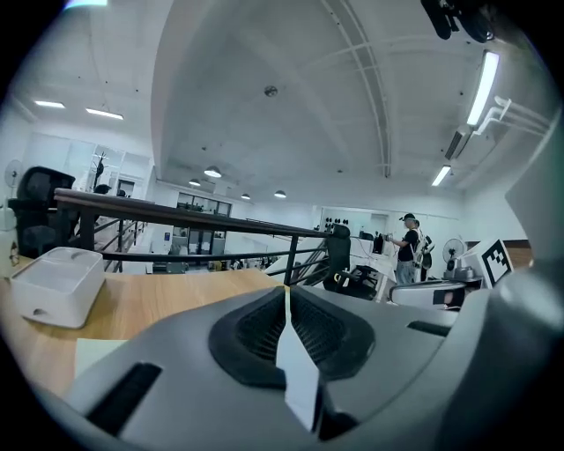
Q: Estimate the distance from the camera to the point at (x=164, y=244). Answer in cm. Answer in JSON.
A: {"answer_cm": 503}
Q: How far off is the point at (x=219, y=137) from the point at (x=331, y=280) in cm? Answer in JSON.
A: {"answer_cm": 465}
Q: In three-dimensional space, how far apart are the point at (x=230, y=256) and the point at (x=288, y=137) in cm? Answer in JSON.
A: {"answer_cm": 393}
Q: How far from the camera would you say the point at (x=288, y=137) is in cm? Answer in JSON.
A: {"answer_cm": 354}
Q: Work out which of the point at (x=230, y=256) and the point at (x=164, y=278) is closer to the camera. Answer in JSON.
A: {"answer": "point at (x=164, y=278)"}
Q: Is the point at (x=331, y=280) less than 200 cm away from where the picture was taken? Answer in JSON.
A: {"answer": true}
